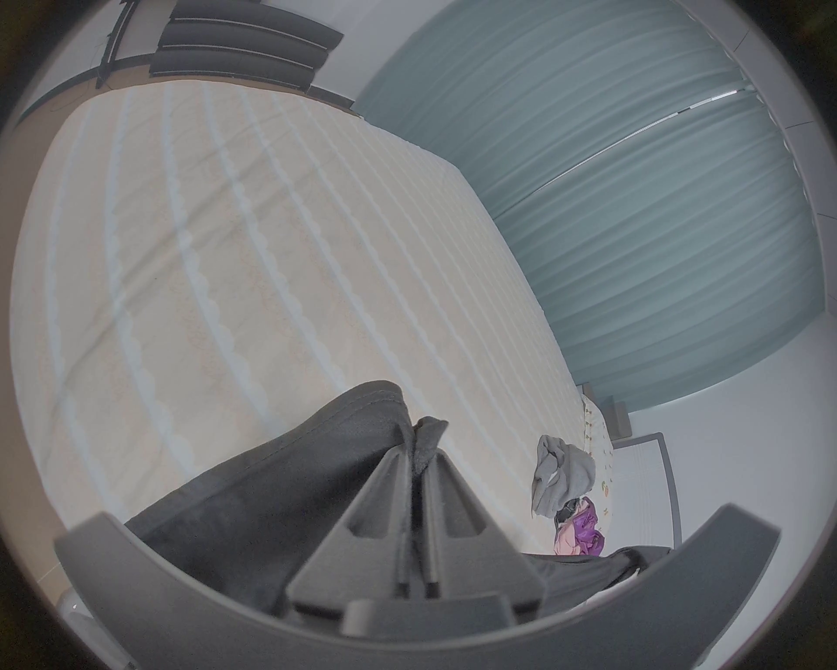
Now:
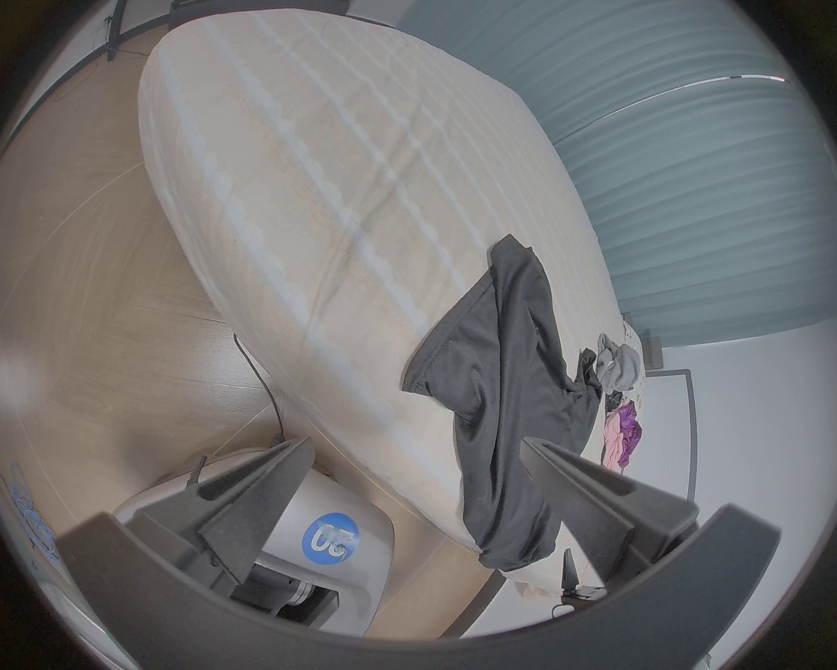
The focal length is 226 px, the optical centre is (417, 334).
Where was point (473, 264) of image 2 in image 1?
[217, 425]
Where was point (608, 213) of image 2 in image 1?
[556, 284]
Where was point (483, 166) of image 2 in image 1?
[316, 252]
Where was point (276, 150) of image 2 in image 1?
out of view
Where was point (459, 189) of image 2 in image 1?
[233, 299]
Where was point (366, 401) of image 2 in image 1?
out of view
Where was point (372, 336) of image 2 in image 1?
out of view
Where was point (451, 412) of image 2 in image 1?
out of view
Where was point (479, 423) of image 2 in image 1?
out of view
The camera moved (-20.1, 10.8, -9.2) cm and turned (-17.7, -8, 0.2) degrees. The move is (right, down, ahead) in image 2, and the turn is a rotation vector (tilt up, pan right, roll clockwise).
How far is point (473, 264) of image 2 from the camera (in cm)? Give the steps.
In image 1: (217, 425)
Lens distortion: too large to triangulate
Depth by eye ≈ 25.9 cm
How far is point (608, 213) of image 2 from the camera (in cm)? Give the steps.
In image 1: (556, 284)
Lens distortion: too large to triangulate
Depth by eye ≈ 107.8 cm
